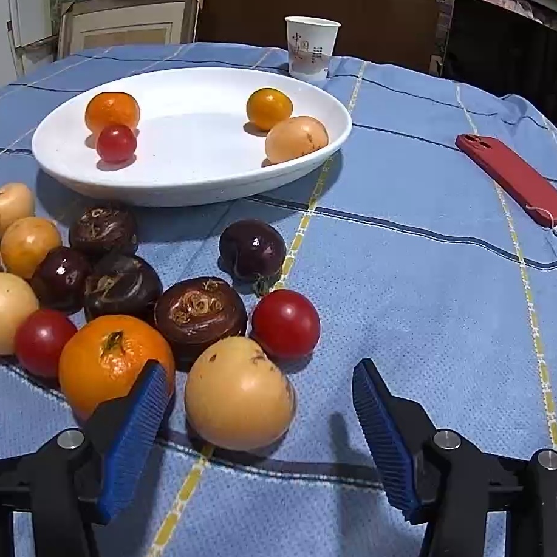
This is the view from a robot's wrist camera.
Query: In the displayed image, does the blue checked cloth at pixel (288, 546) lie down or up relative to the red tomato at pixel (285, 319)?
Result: down
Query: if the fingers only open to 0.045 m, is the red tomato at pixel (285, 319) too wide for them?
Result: no
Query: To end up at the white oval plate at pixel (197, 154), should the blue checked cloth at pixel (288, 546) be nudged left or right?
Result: left
